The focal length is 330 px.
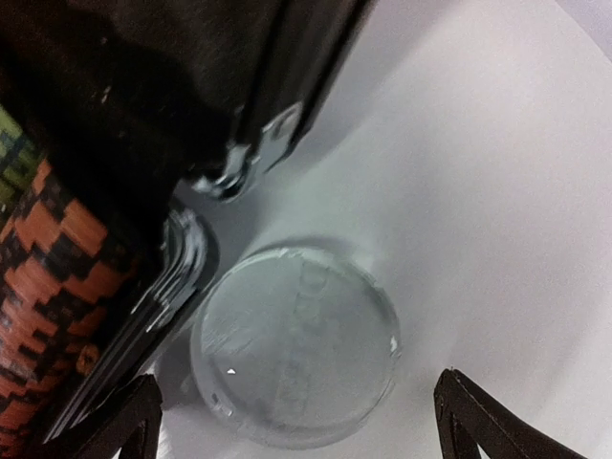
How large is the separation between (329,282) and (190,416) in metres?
0.066

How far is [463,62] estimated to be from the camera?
11.6 cm

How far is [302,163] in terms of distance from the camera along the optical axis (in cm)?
10.8

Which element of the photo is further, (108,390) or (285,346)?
(285,346)

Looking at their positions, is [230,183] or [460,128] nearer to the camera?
[230,183]

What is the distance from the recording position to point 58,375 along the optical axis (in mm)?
62

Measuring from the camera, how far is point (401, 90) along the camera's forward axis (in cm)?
11.3

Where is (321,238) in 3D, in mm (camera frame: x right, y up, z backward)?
(7, -3, -104)

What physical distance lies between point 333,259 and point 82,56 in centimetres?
9.7

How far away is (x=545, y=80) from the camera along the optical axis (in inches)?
4.59

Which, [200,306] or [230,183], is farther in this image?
[200,306]

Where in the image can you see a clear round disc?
[295, 336]

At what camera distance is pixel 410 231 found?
0.344 feet

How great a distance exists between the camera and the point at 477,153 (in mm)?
110

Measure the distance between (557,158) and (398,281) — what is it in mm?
94

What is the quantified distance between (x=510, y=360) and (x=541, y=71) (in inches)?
5.26

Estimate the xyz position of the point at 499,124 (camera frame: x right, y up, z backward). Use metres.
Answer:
(0.081, 0.043, -0.112)

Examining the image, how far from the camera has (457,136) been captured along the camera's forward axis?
11.1 cm
